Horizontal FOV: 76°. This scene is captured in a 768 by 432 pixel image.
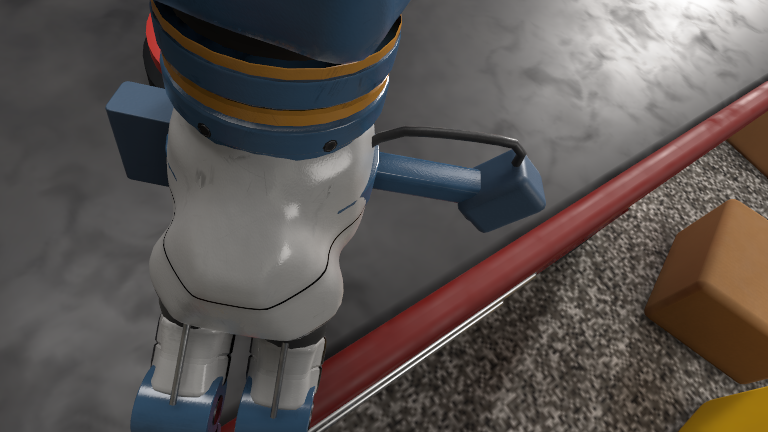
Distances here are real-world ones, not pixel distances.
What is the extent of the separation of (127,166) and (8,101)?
7.52 inches

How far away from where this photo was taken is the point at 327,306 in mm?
147

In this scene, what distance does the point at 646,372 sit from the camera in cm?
121.7

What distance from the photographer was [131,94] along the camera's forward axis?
14.8 cm

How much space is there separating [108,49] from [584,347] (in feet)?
3.95

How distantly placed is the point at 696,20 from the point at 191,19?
21.87 inches

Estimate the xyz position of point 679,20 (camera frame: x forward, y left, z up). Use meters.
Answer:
(0.489, -0.295, 0.195)

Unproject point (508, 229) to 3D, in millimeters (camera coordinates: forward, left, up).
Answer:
(315, -80, -9)

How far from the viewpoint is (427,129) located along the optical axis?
0.15 meters

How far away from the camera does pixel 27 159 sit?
0.887ft

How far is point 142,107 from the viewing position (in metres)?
0.15

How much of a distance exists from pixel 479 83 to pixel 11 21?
0.32 meters

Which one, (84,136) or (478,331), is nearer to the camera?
(84,136)

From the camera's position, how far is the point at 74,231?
256 mm

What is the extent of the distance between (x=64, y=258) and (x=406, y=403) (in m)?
0.92

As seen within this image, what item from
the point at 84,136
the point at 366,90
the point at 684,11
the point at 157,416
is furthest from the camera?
the point at 684,11

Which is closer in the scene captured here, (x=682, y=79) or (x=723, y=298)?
(x=682, y=79)

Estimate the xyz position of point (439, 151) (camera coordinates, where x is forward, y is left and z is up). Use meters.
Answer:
(0.336, -0.038, 0.044)

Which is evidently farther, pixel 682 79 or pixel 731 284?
pixel 731 284

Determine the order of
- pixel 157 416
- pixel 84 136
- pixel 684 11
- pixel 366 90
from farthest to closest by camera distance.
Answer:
pixel 684 11 > pixel 84 136 > pixel 157 416 > pixel 366 90

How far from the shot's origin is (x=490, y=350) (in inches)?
45.68

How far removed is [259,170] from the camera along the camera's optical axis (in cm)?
12.3

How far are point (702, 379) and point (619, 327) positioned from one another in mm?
236
